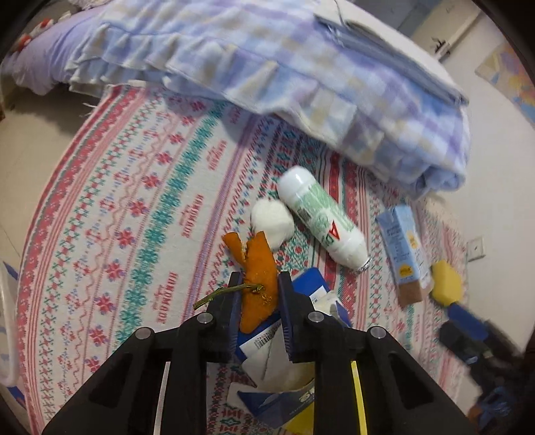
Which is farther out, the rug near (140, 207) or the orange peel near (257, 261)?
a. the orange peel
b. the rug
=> b.
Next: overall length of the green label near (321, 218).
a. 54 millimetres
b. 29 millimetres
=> a.
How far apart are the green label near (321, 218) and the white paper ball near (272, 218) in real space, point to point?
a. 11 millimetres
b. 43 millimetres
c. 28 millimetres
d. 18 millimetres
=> b.
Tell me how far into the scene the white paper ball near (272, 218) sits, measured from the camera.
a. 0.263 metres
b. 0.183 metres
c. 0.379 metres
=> b.
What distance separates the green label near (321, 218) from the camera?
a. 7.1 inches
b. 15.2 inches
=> a.
